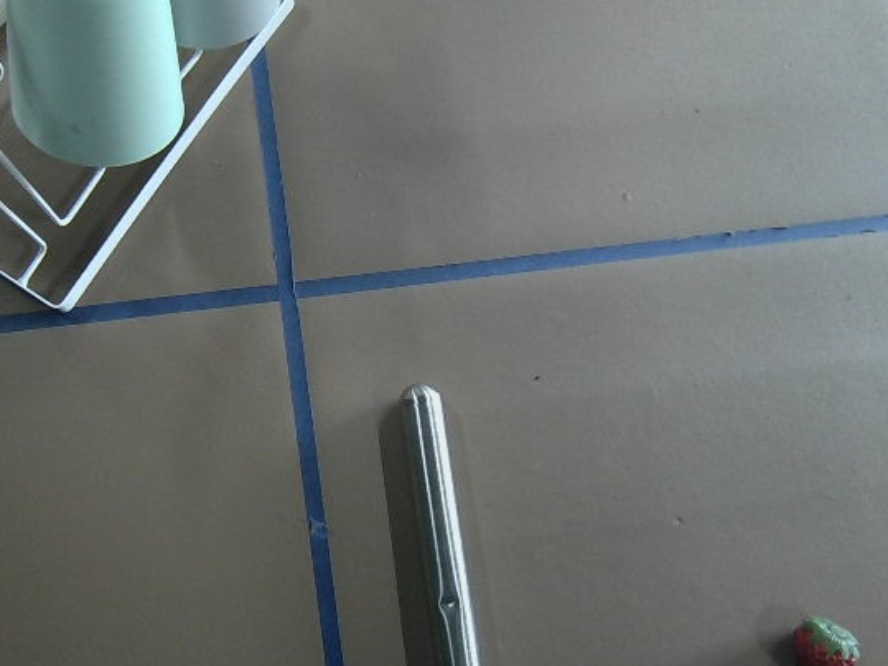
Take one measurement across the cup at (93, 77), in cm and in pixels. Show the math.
True size ≈ 6.8 cm
Edge pixels: (10, 77), (178, 77)
Size in pixels = 178 − 10 = 168 px
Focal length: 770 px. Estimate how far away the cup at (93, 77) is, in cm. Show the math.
Depth = focal length × true size ÷ size in pixels = 770 × 6.8 ÷ 168 = 31.2 cm
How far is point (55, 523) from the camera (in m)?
0.413
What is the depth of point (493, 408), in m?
0.436
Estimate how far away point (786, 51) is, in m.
0.469
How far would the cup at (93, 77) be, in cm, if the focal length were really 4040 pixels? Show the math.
Depth = focal length × true size ÷ size in pixels = 4040 × 6.8 ÷ 168 = 163.5 cm
